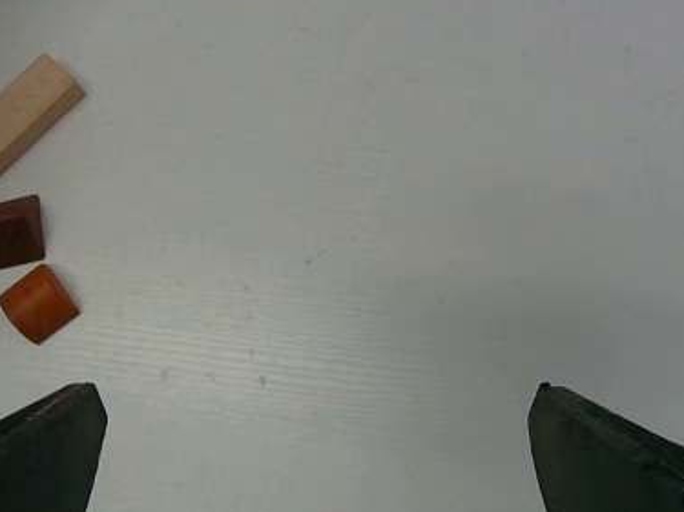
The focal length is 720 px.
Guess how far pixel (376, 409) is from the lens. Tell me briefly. The camera is 36.1 cm from pixel (376, 409).
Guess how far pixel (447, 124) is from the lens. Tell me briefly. The camera is 40.4 cm from pixel (447, 124).
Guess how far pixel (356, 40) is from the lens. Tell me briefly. The camera is 42.2 cm from pixel (356, 40).
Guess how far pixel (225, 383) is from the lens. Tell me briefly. The camera is 36.8 cm from pixel (225, 383).
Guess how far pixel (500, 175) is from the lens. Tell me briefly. The camera is 39.4 cm from pixel (500, 175).
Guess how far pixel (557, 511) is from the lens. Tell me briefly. The camera is 13.0 cm from pixel (557, 511).
